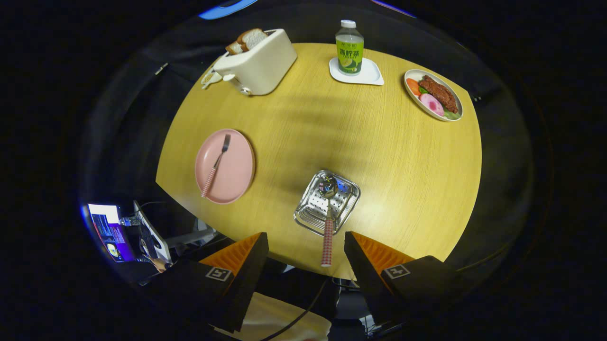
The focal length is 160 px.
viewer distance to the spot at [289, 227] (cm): 33
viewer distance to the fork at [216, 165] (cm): 37
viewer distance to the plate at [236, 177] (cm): 36
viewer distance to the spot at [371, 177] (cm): 31
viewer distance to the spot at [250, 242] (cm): 12
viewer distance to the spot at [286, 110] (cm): 35
